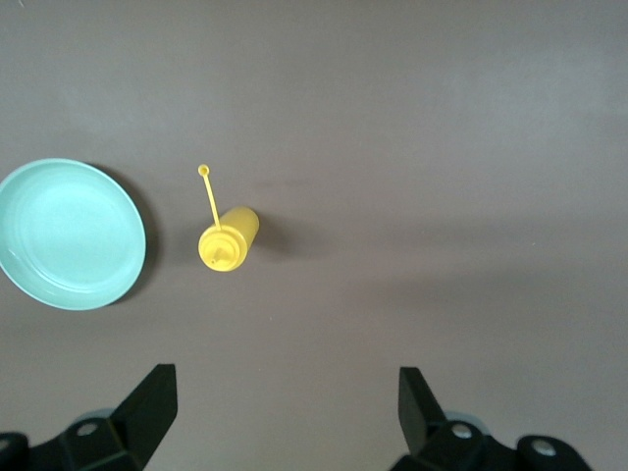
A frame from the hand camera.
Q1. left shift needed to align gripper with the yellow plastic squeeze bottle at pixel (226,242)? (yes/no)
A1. yes

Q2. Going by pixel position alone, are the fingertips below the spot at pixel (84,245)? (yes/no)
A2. Yes.

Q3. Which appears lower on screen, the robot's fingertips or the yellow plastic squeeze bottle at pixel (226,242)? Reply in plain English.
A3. In the frame, the robot's fingertips appear lower than the yellow plastic squeeze bottle at pixel (226,242).

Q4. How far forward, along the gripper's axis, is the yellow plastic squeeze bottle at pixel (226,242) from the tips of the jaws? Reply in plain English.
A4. In the pointing direction, the distance still to close between the jaws and the yellow plastic squeeze bottle at pixel (226,242) is 205mm.

